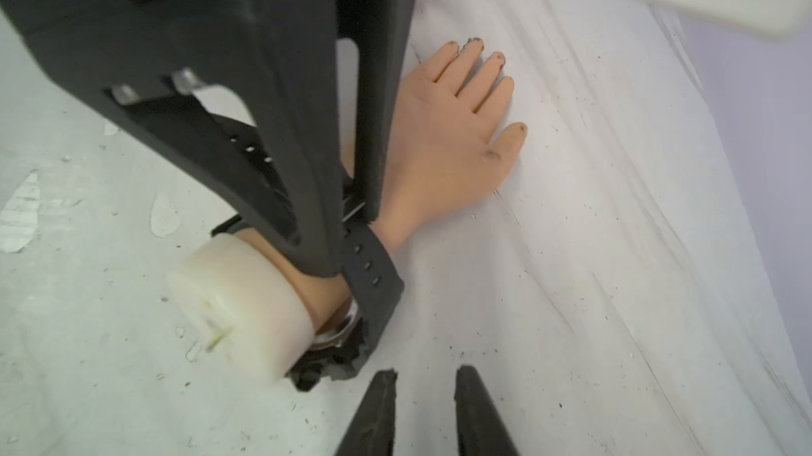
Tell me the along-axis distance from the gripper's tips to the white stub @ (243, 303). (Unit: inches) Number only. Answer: 0.3
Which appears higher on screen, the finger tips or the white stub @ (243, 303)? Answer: the white stub @ (243, 303)
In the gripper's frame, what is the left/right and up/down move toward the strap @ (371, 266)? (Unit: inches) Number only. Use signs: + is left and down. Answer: (0.8, -0.6)
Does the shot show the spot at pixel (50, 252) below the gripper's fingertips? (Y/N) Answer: N
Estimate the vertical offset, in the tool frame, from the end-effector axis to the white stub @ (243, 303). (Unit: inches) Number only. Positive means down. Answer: -0.8
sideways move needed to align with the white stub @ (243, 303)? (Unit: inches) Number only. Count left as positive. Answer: 2.0
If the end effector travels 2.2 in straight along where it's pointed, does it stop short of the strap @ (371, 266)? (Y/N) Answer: N
